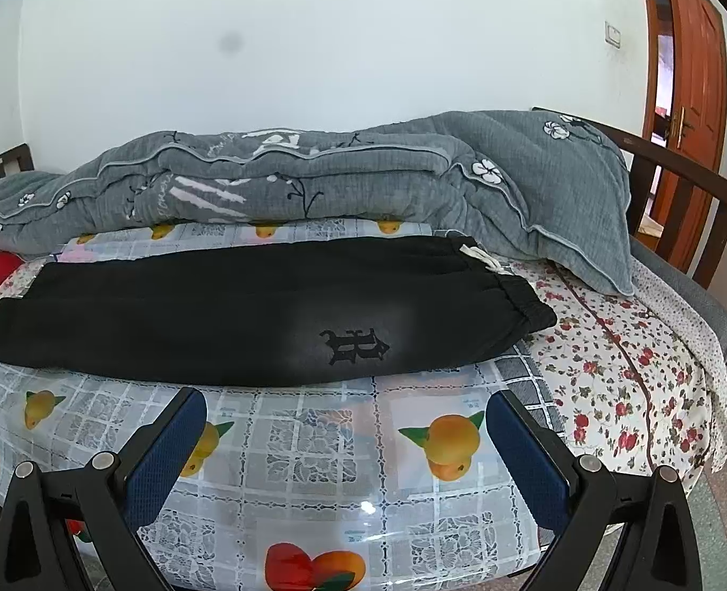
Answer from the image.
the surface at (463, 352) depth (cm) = 35.4
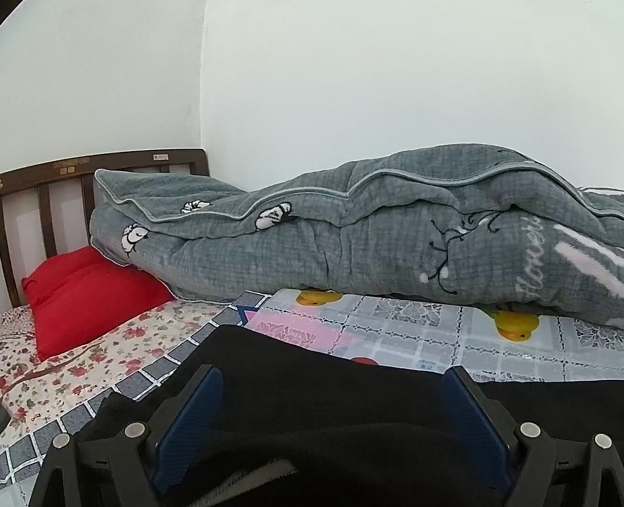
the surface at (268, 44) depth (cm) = 73.6
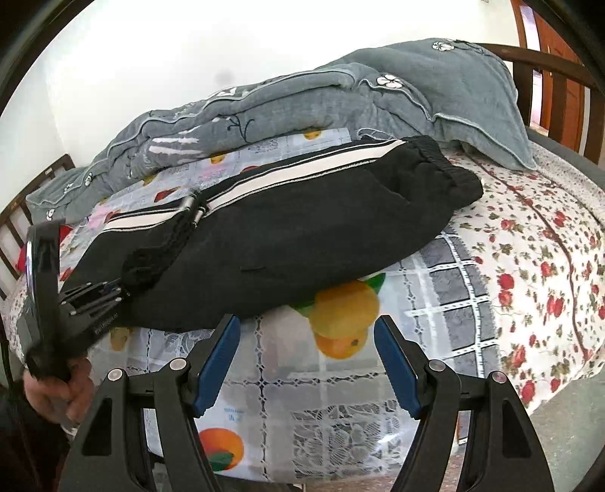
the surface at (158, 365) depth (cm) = 17.3
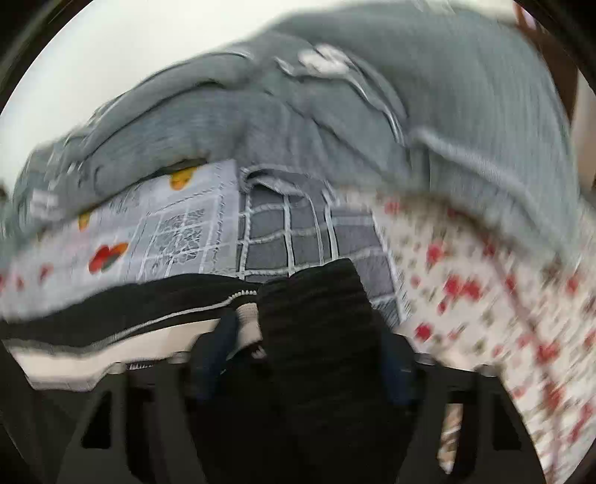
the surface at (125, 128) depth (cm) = 20.3
